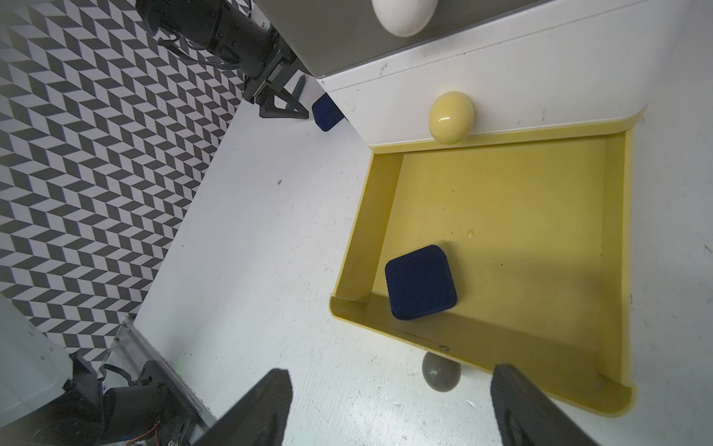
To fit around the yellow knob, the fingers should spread 0.027 m.
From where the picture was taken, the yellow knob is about 0.151 m away.
